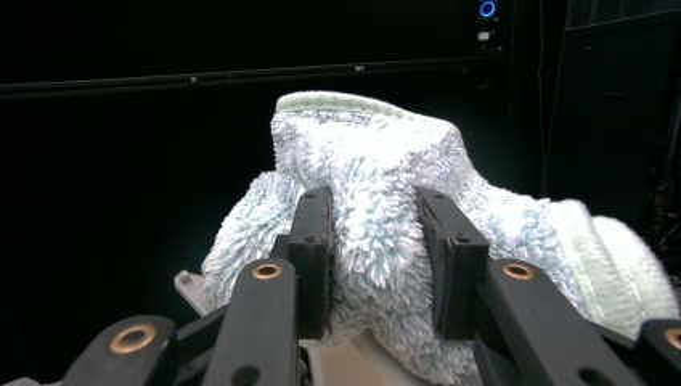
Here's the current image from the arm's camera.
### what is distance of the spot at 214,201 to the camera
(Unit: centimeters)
Maybe 113.2 cm.

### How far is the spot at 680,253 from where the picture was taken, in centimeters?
161.6 cm.

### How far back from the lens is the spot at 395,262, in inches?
Around 3.3 in.

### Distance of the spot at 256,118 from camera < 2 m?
yes

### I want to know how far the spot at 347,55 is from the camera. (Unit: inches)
Roughly 46.7 in from the viewpoint.

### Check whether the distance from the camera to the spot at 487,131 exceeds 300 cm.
no

